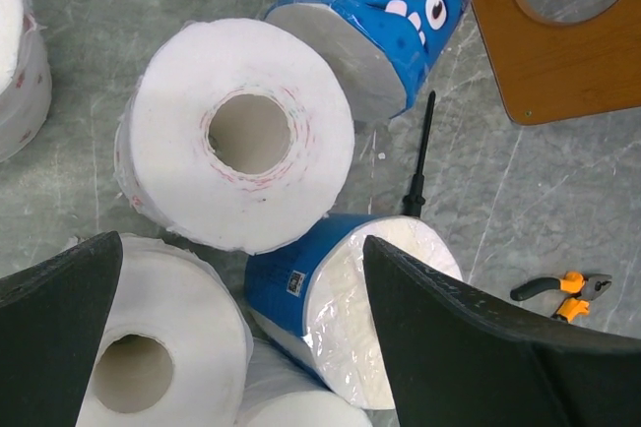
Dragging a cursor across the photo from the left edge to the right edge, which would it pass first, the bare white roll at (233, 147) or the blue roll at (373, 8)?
the bare white roll

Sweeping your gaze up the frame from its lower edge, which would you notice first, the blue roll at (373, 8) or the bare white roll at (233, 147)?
the bare white roll

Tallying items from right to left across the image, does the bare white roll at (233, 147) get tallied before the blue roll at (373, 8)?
no

